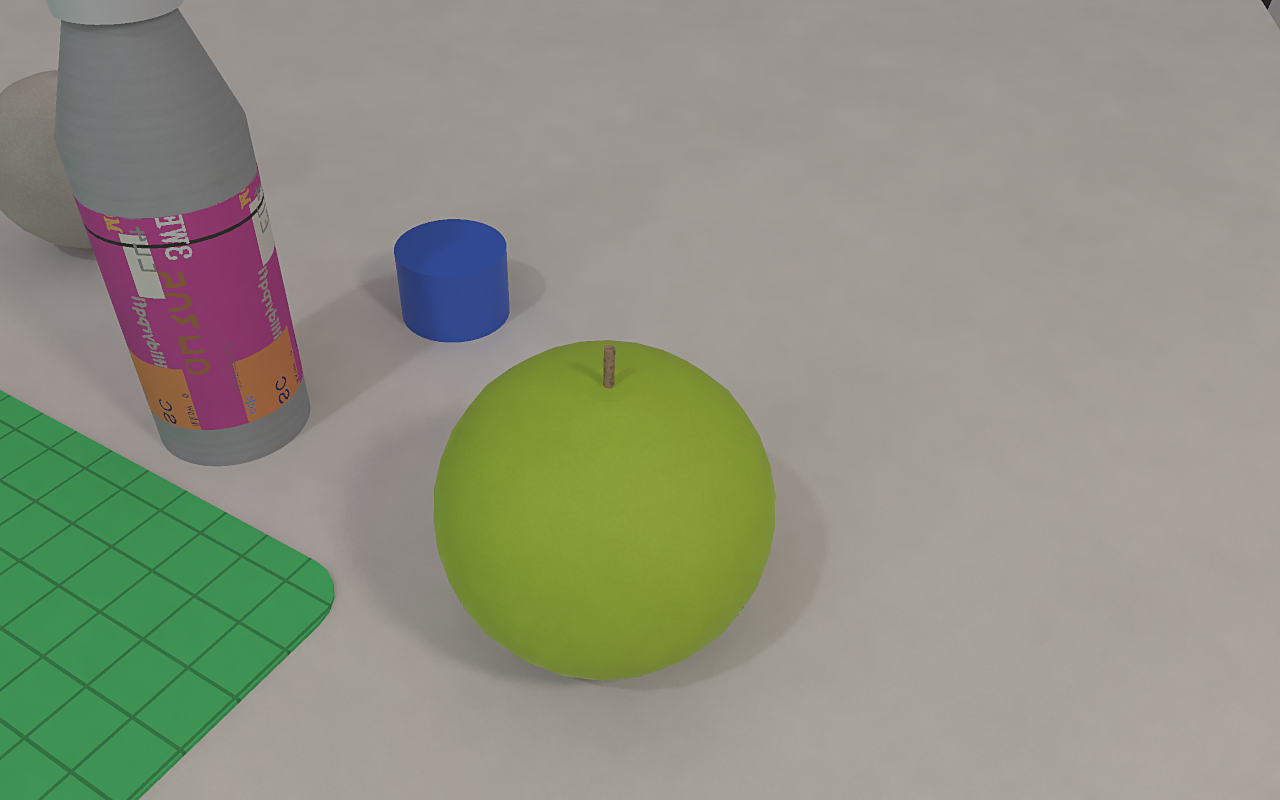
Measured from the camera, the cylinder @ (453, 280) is 14 in away.
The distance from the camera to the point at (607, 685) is 10 in.
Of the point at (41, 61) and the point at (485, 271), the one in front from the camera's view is the point at (485, 271).
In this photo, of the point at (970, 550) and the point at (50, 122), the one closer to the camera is the point at (970, 550).
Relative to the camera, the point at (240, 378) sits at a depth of 11 in.
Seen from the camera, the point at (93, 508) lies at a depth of 11 in.
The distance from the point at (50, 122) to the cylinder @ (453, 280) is 6 in.
